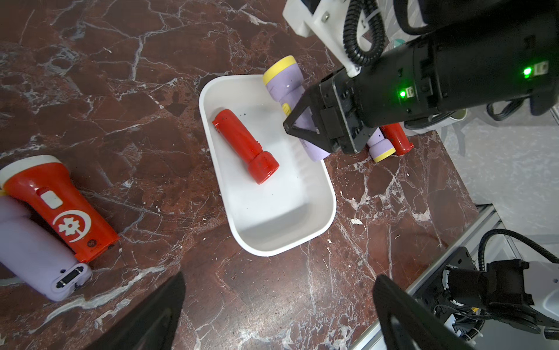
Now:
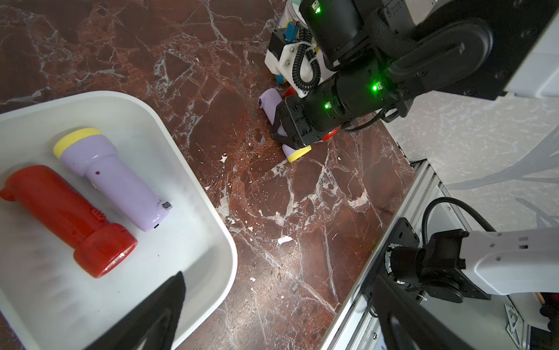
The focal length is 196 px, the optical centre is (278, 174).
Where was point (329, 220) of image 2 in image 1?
[393, 222]
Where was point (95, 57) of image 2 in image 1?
[257, 58]
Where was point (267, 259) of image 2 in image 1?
[342, 231]
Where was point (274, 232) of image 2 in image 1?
[349, 212]
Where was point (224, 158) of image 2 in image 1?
hidden
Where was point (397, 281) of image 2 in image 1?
[454, 300]
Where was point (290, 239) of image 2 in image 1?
[361, 223]
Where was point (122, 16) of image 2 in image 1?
[275, 37]
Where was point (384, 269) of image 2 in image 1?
[440, 285]
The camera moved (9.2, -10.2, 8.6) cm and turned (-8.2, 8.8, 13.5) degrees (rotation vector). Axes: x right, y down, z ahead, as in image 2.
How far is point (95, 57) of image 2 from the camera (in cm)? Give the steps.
In image 1: (257, 58)
Lens distortion: small, but non-square pixels can throw off triangulation
Estimated depth ≈ 26.6 cm
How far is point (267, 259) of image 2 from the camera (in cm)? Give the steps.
In image 1: (342, 231)
Lens distortion: small
Corrected for the turn = (342, 231) rotated by (8.2, -8.8, -13.5) degrees = (317, 188)
Disparity in y = 188 - 259 = -71 px
Pixels from centre = 188 - 174 = 14 px
Depth = (focal length * move down - pixels from centre * move ahead) / disparity = (196 * (-10.2) - 14 * 8.6) / (-71) = (-1999.2 - 120.4) / (-71) = -2119.6 / (-71) = 29.9 cm
